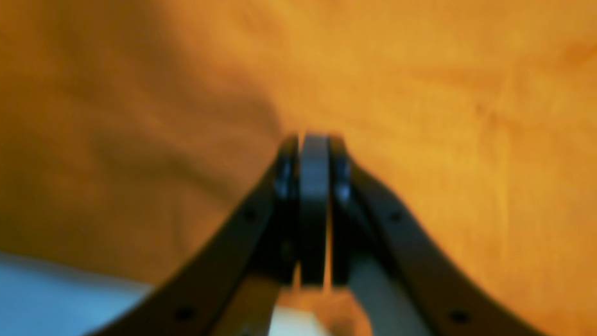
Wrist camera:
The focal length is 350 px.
### Report the point-to-point distance between the spot at pixel x=422, y=55 and the spot at pixel x=350, y=185. Measure in mm. A rough figure will do.
98 millimeters

### Relative to the camera, is the spot at pixel x=367, y=276 farther off than the spot at pixel x=65, y=173? (Y/N)
N

### Estimate how far from the lens the spot at pixel x=422, y=55 is. Measure in mm. A rough figure will do.
161 millimeters

### Work out how far the spot at pixel x=350, y=185 is from the camera's viewpoint. Measure in mm. A rough figure will do.
93 millimeters

### Using depth, how far is the spot at pixel x=65, y=173 from the spot at pixel x=158, y=189 (mm)? A rough figure will do.
41 millimeters

### If I drew a straight line from the spot at pixel x=468, y=198 to the spot at pixel x=367, y=276, how long would it be (mm)? A rough figure will do.
103 millimeters

### In this picture, how far from the camera is the spot at pixel x=158, y=189 (mm)? A rough figure will do.
164 millimeters

